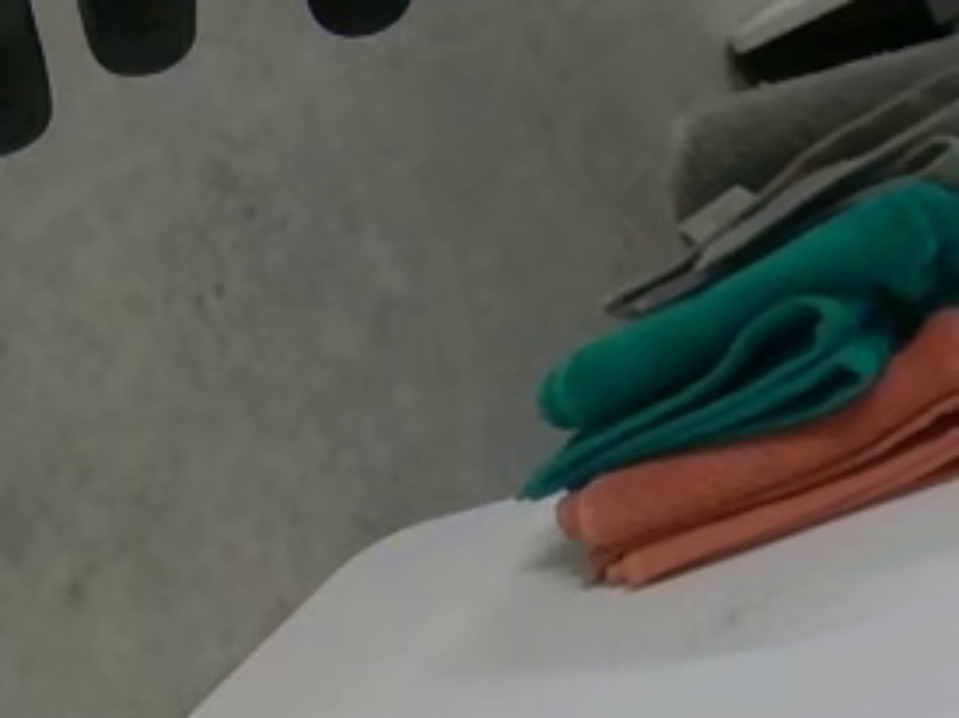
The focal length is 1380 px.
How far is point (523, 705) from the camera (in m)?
0.61
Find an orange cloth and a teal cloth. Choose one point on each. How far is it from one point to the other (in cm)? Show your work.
Orange cloth: pixel (932, 425), depth ≈ 59.9 cm
Teal cloth: pixel (799, 330), depth ≈ 61.0 cm
Offset in the image plane ≈ 7.0 cm
Depth offset = 61.0 - 59.9 = 1.1 cm
Distance = sqrt(offset in the image plane^2 + depth offset^2) = sqrt(7.0^2 + 1.1^2) = 7.1 cm
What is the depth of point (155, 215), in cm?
92.2
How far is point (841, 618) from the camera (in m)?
0.54
